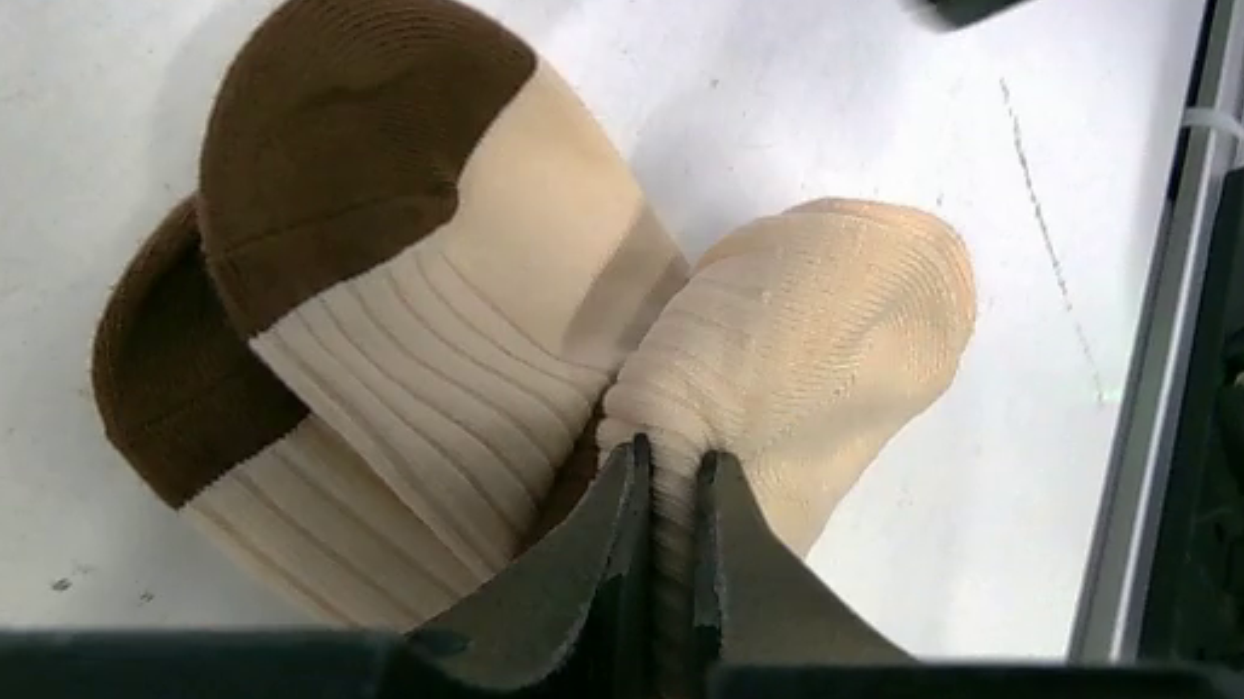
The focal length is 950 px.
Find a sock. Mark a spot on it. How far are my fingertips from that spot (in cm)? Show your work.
Where the fingertips would meet: at (682, 469), depth ≈ 14.9 cm
Sock: at (441, 255), depth ≈ 15.6 cm
Ahead = object depth - fingertip depth = 15.6 - 14.9 = 0.7 cm
Right of the fingertips ≈ -4.0 cm
Down from the fingertips ≈ -3.4 cm
Distance = √(ahead² + right² + down²) = √(0.7² + (-4.0)² + (-3.4)²) = 5.3 cm
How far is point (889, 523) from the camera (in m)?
0.217
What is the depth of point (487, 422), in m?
0.151
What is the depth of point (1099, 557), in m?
0.264
